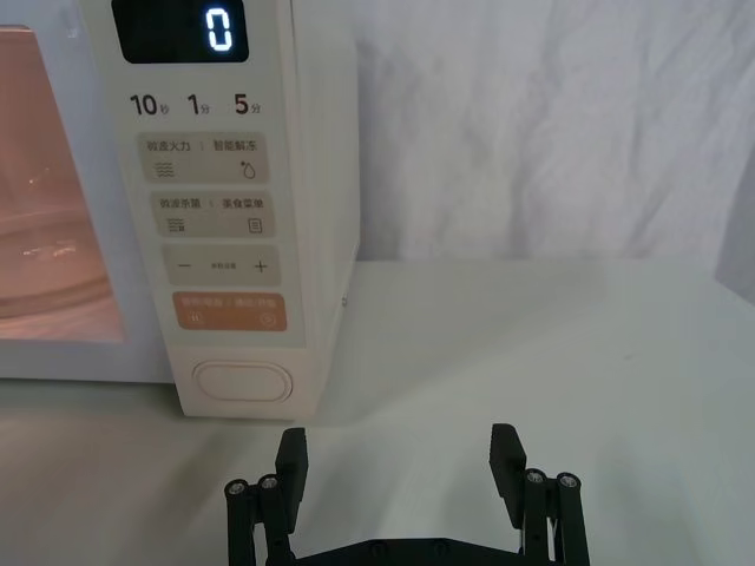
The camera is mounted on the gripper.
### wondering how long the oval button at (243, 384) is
About 6cm.

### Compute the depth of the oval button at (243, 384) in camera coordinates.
About 26cm.

